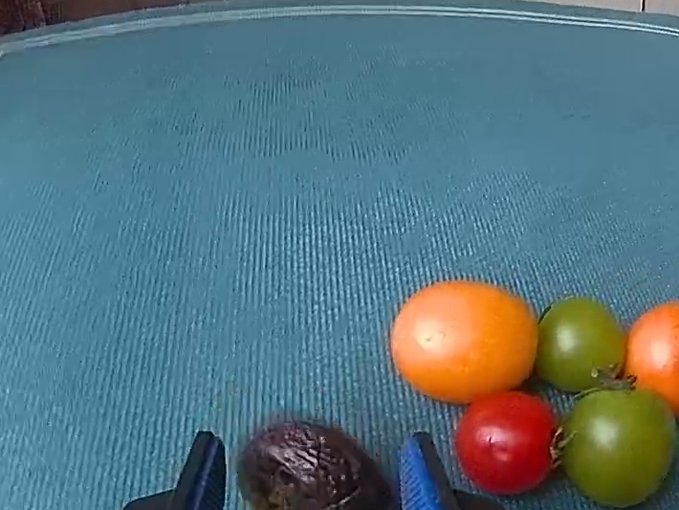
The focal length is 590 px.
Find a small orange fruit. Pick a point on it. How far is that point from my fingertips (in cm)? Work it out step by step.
Where the fingertips would meet: pixel (307, 459), depth ≈ 13.1 cm
Small orange fruit: pixel (466, 338), depth ≈ 15.8 cm
Ahead = object depth - fingertip depth = 15.8 - 13.1 = 2.7 cm
Right of the fingertips ≈ 4.3 cm
Down from the fingertips ≈ -2.6 cm
Distance = √(ahead² + right² + down²) = √(2.7² + 4.3² + (-2.6)²) = 5.7 cm
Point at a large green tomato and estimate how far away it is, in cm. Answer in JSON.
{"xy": [620, 433], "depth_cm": 13.6}
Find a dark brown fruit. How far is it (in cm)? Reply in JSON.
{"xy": [317, 494], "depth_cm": 12.1}
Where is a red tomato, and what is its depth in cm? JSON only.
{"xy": [503, 442], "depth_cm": 14.4}
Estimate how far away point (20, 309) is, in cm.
19.8
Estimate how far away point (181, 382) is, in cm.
18.0
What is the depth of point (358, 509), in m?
0.122
